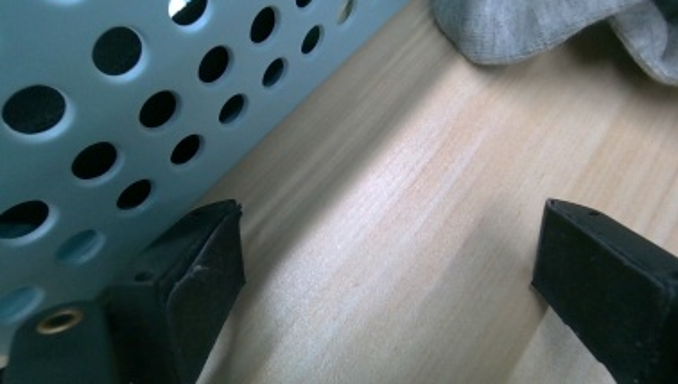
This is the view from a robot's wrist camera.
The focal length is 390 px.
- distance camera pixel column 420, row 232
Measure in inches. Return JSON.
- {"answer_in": 4.3}
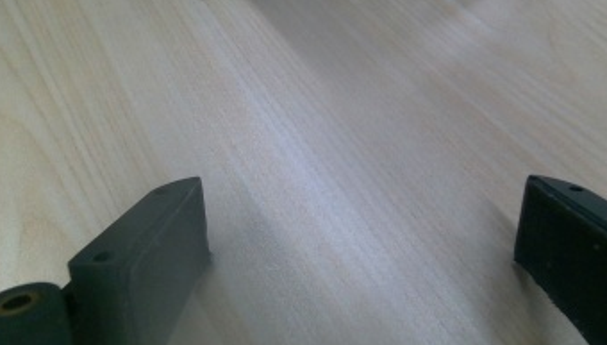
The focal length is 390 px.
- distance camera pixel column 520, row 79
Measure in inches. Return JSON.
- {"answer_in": 4.9}
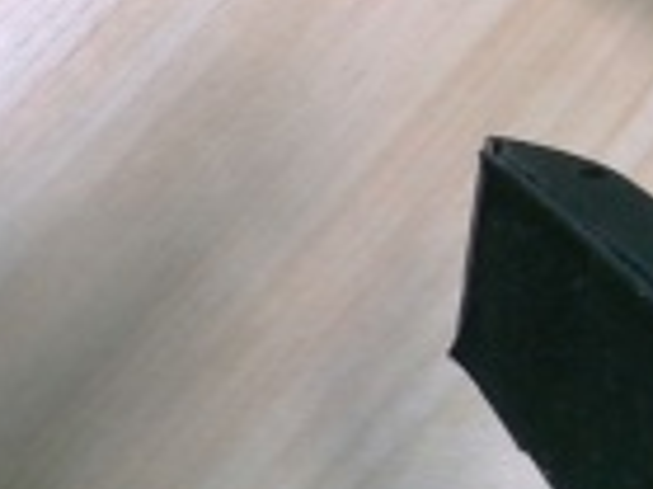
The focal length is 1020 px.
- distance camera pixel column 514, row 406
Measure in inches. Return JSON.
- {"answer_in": 4.0}
